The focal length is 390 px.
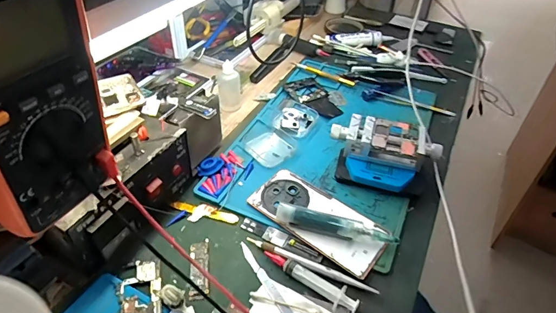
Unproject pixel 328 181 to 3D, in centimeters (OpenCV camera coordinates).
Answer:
(6.7, 3.2, 51.0)

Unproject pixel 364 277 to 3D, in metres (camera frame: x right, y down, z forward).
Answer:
(0.089, 0.124, 0.409)

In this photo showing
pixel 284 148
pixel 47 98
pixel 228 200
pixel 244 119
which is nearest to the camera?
pixel 47 98

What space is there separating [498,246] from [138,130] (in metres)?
1.342

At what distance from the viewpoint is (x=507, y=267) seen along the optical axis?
132.9cm

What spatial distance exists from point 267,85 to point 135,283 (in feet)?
1.305

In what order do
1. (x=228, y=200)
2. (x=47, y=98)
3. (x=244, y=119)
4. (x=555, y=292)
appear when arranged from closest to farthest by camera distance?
(x=47, y=98), (x=228, y=200), (x=244, y=119), (x=555, y=292)

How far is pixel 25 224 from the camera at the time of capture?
264 millimetres

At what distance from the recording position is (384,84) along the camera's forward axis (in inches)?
25.91

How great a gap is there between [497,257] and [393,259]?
112.9 centimetres

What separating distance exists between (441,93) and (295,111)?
0.273m

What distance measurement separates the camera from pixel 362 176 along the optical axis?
1.597 ft

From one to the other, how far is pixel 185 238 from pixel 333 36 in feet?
1.760

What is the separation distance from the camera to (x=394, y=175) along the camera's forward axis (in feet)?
1.599

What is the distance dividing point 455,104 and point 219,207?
1.430ft

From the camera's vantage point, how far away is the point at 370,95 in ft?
2.101

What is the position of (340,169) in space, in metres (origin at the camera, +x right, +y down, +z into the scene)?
(0.083, 0.017, 0.512)

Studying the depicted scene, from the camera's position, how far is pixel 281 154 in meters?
0.539

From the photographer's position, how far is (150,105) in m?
0.619

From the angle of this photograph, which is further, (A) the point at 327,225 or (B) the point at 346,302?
(A) the point at 327,225

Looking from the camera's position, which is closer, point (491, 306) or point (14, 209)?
point (14, 209)

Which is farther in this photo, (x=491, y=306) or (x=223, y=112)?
(x=491, y=306)

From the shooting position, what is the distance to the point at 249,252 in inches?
16.93
